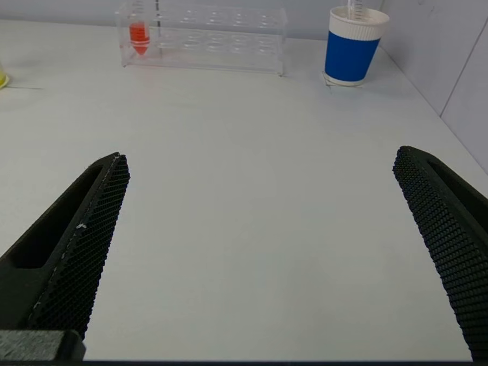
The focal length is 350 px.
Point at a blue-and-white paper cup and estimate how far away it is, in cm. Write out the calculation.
Position in the image: (355, 34)
Opposite edges: (352, 85), (359, 20)
Apparent span = sqrt((359 - 352)^2 + (85 - 20)^2) = 65 px
Real span ≈ 8.8 cm
Depth = focal length * real span / apparent span = 350 * 8.8 / 65 = 47.4 cm
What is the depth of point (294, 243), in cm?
27.5
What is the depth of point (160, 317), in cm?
22.3
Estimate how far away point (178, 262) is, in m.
0.256
